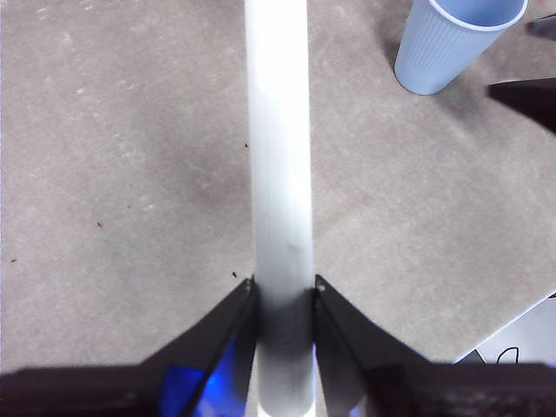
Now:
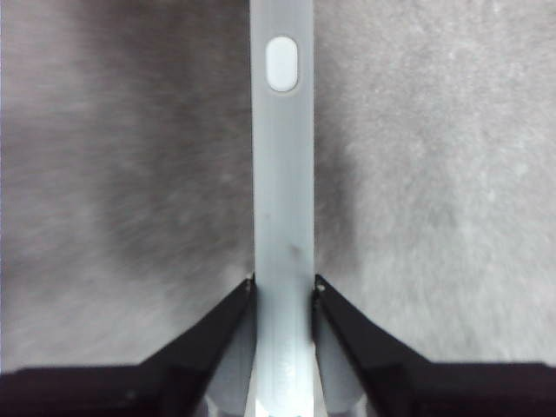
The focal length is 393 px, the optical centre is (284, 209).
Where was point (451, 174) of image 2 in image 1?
[330, 132]
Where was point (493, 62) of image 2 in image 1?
[333, 83]
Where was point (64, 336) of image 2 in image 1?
[188, 239]
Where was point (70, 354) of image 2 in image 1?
[192, 245]
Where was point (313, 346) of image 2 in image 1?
moved
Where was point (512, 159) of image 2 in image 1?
[357, 118]
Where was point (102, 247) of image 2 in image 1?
[193, 202]
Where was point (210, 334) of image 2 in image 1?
on the gripper
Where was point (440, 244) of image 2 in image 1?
[336, 161]
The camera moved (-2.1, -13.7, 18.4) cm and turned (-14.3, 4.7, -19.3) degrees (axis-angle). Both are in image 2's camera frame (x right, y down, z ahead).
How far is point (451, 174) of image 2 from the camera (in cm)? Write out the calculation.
Match in image 1: (330, 132)
Lens distortion: small
Without the rotation = (330, 132) rotated by (14.3, -4.7, 19.3) degrees = (342, 42)
Shift in y = 42 − 174 = -132 px
Pixels from centre = 42 − 209 = -167 px
Depth = (focal length × move down − pixels from centre × move ahead) ÷ shift = (393 × (-13.7) − (-167) × 18.4) ÷ (-132) = (-5384.1 − (-3072.8)) ÷ (-132) = -2311.3 ÷ (-132) = 17.5 cm
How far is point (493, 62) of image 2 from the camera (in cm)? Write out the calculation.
Match in image 1: (333, 83)
Lens distortion: small
Without the rotation = (333, 83) rotated by (14.3, -4.7, 19.3) degrees = (365, -11)
Shift in x = 365 − 493 = -128 px
Pixels from centre = 365 − 284 = 81 px
Depth = (focal length × move right − pixels from centre × move ahead) ÷ shift = (393 × (-2.1) − 81 × 18.4) ÷ (-128) = (-825.3 − 1490.4) ÷ (-128) = -2315.7 ÷ (-128) = 18.1 cm
